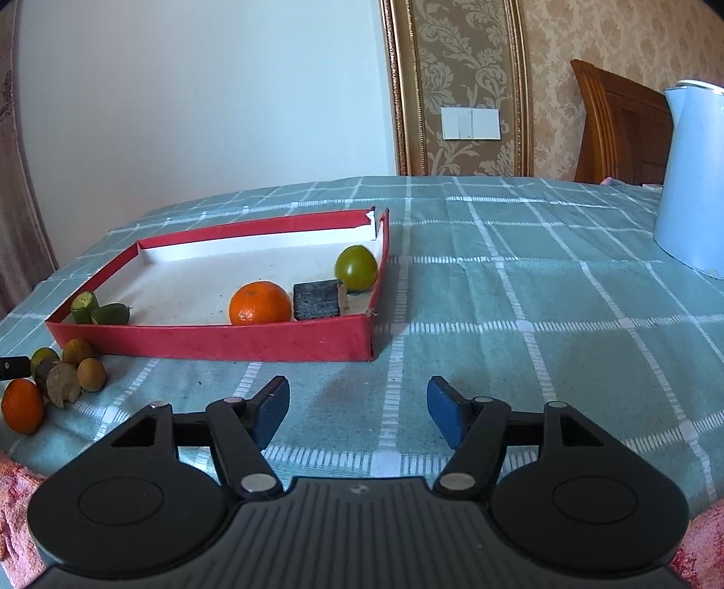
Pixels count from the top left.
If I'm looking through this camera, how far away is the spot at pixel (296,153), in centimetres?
Maybe 86.7 cm.
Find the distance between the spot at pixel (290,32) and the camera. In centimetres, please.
Depth: 68.5 cm.
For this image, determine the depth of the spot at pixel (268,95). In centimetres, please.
Roughly 77.1 cm.
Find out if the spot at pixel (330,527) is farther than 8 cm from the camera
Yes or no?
No
